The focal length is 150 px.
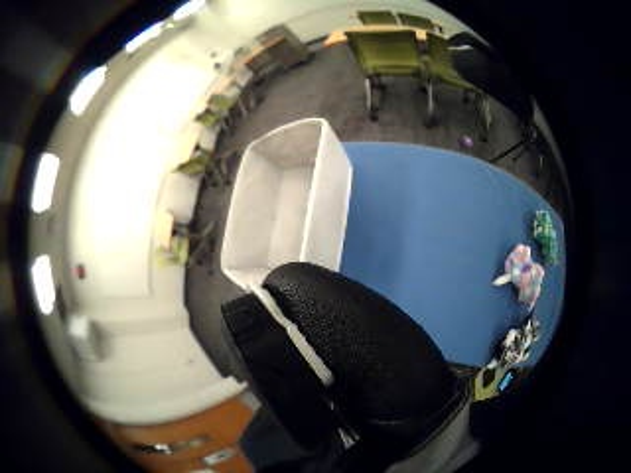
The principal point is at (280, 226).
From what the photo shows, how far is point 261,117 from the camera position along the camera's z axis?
201.2 centimetres

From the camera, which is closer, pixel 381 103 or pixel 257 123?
pixel 381 103

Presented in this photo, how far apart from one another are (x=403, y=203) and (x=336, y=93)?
1.809m

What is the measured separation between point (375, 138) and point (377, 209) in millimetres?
1148

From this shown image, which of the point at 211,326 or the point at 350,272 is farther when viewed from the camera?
the point at 211,326

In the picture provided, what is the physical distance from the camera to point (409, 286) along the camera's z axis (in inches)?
9.47

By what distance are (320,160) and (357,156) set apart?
0.192 metres

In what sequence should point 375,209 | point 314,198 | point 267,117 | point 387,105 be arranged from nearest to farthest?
point 314,198, point 375,209, point 387,105, point 267,117

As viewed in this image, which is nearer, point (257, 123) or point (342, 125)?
point (342, 125)

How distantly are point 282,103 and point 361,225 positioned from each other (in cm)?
227.9

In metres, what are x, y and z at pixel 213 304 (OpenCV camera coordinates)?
(-0.959, 1.136, 1.948)

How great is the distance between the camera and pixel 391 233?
0.281 meters

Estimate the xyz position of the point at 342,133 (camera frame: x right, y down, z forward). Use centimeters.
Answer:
(56.9, -86.3, 121.3)

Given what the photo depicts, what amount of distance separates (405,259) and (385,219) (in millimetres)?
95

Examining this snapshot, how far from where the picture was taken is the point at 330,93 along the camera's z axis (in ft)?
4.412

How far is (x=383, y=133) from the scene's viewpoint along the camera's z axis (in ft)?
3.221

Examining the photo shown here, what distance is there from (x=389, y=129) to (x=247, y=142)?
1832 millimetres

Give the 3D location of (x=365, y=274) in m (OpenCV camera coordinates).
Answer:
(0.187, 0.107, 0.300)

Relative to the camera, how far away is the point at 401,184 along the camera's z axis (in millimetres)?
277

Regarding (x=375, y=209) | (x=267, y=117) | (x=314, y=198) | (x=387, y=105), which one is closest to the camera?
(x=314, y=198)

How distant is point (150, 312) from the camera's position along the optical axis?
2089mm

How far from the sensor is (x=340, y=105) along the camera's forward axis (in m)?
1.253

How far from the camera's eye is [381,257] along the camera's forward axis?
28.6 cm
